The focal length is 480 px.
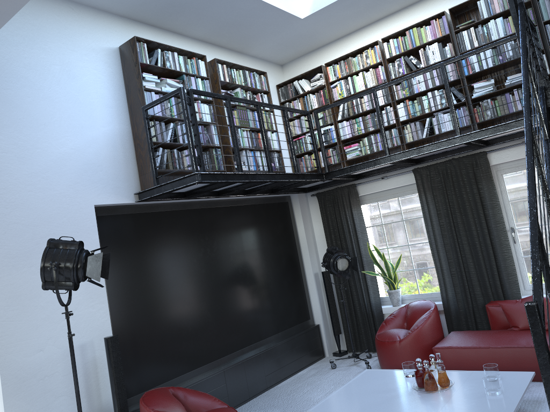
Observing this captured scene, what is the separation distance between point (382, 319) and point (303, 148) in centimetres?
269

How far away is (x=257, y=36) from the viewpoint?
6.43 meters

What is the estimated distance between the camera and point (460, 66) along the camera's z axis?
5.79 metres

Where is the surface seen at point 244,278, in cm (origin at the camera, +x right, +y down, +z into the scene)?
(-39, 117, 608)

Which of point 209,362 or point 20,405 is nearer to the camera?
point 20,405

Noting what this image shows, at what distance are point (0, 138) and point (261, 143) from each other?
3.20m

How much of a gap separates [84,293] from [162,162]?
1.50 metres

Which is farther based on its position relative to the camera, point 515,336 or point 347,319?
point 347,319

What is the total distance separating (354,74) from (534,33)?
8.16ft

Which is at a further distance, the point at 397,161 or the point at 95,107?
the point at 397,161

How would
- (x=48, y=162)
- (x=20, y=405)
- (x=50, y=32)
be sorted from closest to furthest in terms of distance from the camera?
(x=20, y=405) < (x=48, y=162) < (x=50, y=32)

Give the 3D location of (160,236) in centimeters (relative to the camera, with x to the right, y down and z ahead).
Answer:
(-125, 55, 519)

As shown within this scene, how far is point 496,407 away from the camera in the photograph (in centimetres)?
358

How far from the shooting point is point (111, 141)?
4.83 metres

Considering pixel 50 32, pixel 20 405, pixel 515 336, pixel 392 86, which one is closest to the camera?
pixel 20 405

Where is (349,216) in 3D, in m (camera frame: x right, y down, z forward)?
(1.07, 0.42, 6.81)

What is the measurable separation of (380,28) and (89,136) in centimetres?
418

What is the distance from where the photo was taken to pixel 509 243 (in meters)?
5.78

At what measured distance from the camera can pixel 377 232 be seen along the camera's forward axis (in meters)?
6.85

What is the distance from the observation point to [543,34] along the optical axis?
5.41 metres

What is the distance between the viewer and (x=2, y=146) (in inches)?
157

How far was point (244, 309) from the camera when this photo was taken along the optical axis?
595cm

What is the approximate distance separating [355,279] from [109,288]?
356cm
